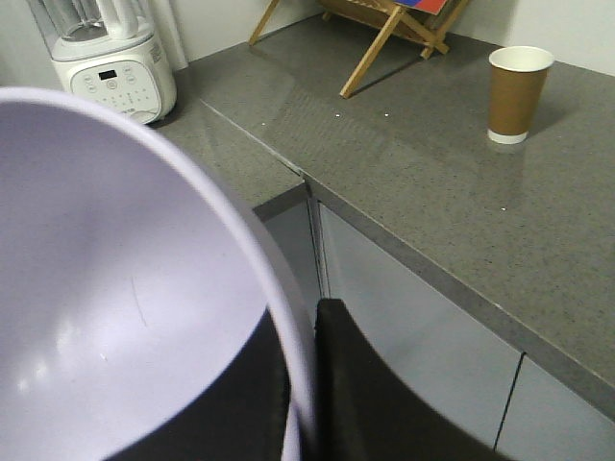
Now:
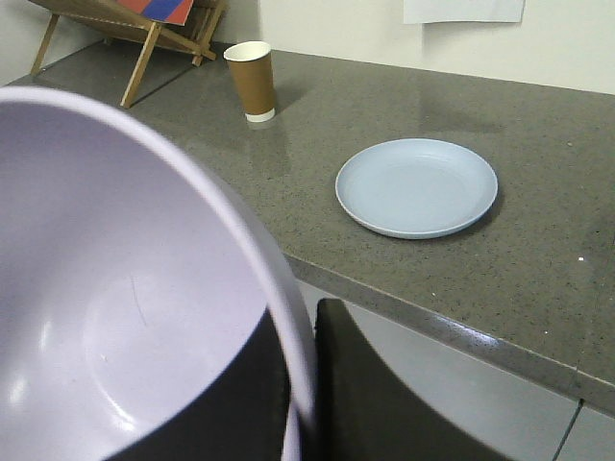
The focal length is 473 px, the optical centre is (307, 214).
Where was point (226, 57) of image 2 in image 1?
[491, 61]
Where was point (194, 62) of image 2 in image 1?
[423, 55]
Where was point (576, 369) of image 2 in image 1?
out of view
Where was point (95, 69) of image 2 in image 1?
[312, 46]
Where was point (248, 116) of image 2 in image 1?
[491, 134]
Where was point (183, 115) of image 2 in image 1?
[408, 118]
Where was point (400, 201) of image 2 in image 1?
out of view
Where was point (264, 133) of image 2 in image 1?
[512, 160]
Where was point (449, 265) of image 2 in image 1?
out of view
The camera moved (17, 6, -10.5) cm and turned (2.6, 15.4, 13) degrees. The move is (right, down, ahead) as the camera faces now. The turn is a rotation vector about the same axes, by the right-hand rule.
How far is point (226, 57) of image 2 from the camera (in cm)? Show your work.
Same point in image 1: (491, 61)
Lens distortion: small
With the camera's turn undone = (491, 61) rotated by (-2.6, -15.4, -13) degrees = (322, 71)
Shift in x = 322 - 226 = 96 px
Pixels from centre = 322 - 307 = 15 px
Depth = (focal length · move right - pixels from centre · move ahead) / shift = (473 · 17 - 15 · (-10.5)) / 96 = (8041 - (-157.5)) / 96 = 8198.5 / 96 = 85.4 cm
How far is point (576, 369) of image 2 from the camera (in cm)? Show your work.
Same point in image 1: out of view, so can't triangulate
Estimated depth ≈ 46.6 cm
